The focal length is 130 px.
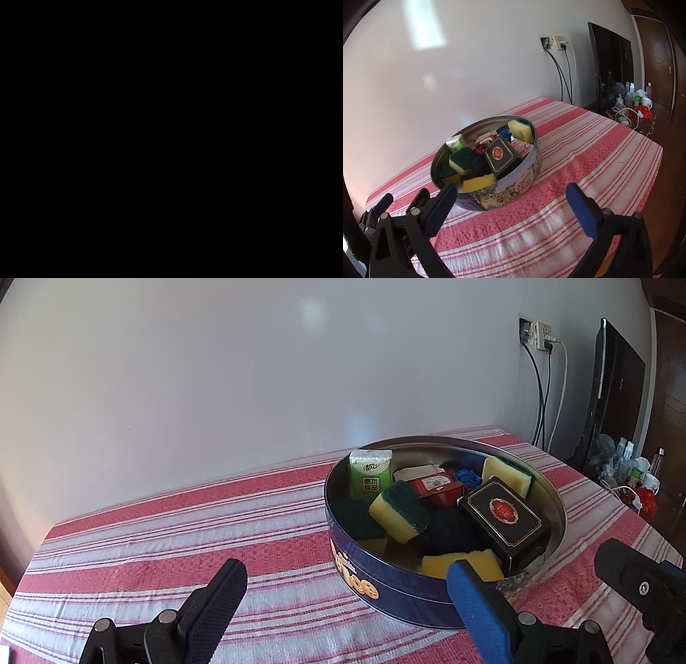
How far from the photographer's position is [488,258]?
6.29 inches

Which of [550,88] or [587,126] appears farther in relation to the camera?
[550,88]

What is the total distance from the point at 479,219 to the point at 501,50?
2.102 ft

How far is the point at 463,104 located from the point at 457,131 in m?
0.130

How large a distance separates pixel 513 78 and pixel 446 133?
410 millimetres

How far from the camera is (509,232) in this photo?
0.624 ft

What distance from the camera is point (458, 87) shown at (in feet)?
1.617

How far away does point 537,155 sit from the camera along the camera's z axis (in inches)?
9.52

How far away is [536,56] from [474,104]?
16.20 inches

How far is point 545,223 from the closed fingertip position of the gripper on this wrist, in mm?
122

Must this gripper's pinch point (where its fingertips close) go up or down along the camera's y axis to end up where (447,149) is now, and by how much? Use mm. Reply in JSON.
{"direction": "up", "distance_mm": 30}

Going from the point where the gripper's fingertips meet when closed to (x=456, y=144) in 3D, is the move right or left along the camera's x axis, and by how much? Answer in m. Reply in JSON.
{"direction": "left", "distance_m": 0.140}

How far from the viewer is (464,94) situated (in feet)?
1.707

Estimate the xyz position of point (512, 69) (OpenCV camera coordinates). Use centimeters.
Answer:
(1.1, -36.9, 55.4)

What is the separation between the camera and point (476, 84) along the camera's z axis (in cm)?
52.1

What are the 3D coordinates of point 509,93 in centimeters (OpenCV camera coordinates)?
(-0.6, -25.9, 60.9)

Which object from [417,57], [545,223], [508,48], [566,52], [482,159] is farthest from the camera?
[566,52]

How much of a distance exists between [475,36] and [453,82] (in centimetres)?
23.3

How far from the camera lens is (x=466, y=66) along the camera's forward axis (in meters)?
0.461

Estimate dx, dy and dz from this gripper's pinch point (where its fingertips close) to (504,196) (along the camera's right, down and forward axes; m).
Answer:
(-0.011, 0.047, 0.081)

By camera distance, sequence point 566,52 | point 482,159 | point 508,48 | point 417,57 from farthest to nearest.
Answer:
1. point 566,52
2. point 508,48
3. point 417,57
4. point 482,159

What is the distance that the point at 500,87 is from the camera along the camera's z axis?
0.576 metres

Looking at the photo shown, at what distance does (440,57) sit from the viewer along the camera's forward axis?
388 millimetres

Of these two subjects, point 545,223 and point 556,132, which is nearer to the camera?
point 545,223

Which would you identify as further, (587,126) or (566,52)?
(566,52)

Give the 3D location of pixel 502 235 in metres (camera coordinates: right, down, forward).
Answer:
(-0.014, 0.151, 0.188)

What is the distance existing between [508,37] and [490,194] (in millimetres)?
648
